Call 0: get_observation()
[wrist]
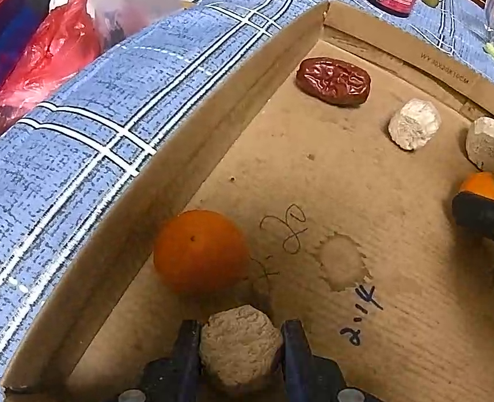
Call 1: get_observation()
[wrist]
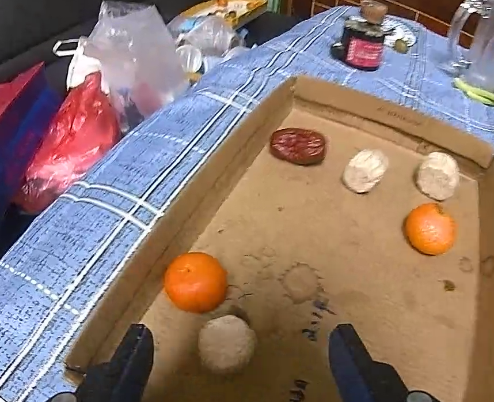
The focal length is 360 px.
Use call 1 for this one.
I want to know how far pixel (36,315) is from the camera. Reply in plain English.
It's 167 mm away.

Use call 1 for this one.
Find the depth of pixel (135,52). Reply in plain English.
The depth is 628 mm.

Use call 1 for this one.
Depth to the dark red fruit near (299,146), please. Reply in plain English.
It's 262 mm away.

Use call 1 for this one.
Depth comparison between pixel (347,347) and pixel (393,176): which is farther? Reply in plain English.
Pixel (393,176) is further.

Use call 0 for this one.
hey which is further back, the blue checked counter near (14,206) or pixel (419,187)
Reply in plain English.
The more distant is pixel (419,187).

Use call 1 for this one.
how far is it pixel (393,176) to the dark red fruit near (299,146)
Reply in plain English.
It's about 84 mm.

